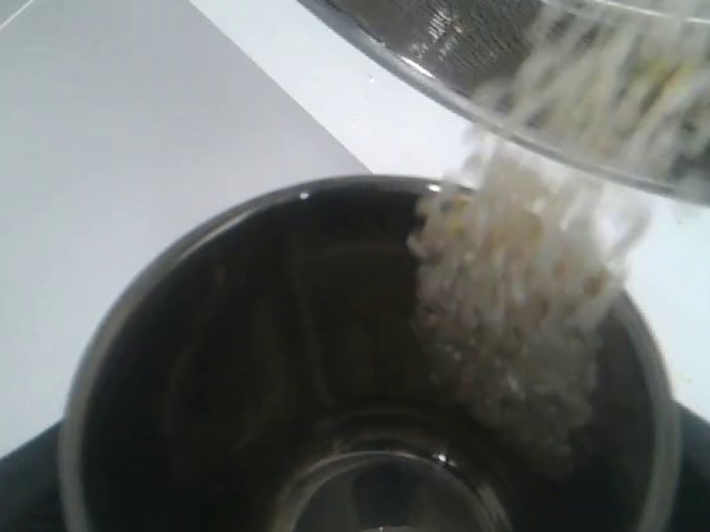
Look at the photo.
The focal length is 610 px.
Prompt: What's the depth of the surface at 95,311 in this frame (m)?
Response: ~0.850 meters

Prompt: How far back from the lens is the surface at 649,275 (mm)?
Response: ~276 millimeters

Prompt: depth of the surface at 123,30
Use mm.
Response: ~843 millimeters

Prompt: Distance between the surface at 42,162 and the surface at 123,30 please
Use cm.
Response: ~21.2 centimeters

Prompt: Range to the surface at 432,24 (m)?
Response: ~0.144 meters

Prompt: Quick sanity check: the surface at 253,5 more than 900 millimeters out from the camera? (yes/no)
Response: No

